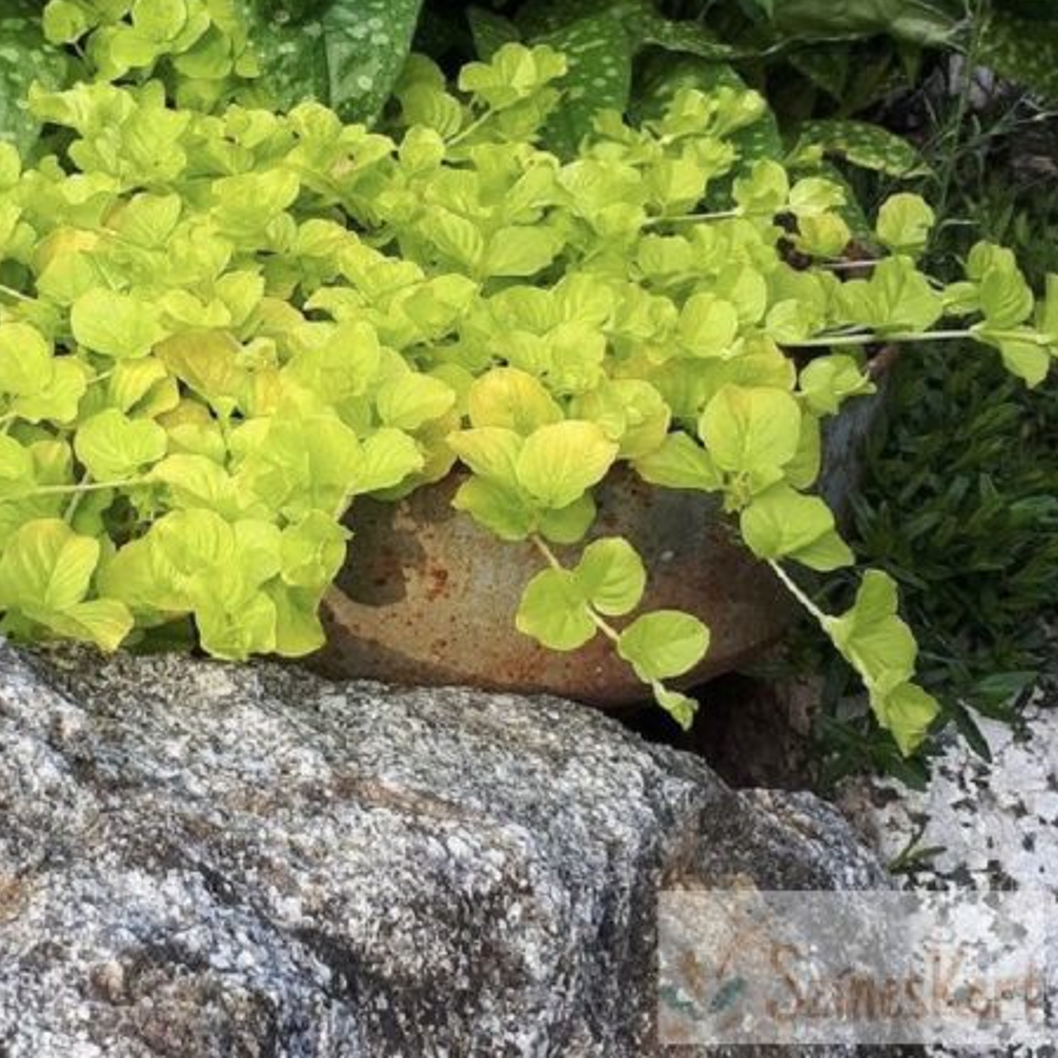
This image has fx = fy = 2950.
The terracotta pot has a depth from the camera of 79.1 cm.
